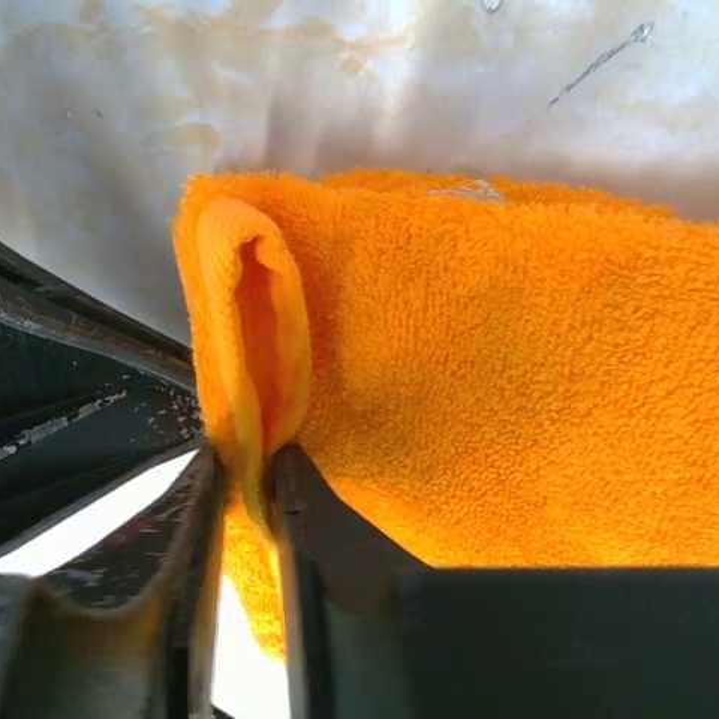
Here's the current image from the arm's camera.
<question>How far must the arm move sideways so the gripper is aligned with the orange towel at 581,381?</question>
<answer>Right 0.060 m.</answer>
